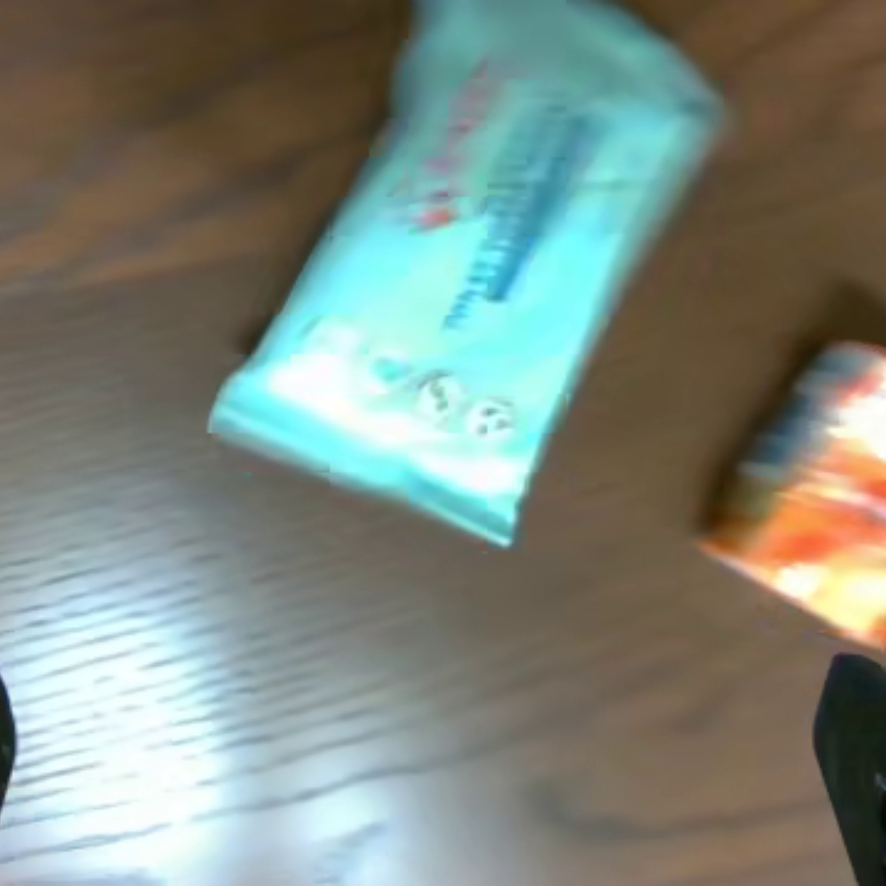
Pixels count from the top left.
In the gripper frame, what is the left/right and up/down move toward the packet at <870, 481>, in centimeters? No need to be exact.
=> It's 13 centimeters to the right and 3 centimeters down.
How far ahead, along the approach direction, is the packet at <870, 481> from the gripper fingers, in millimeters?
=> 126 millimeters forward.
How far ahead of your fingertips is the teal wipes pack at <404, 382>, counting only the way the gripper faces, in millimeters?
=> Approx. 115 millimeters.
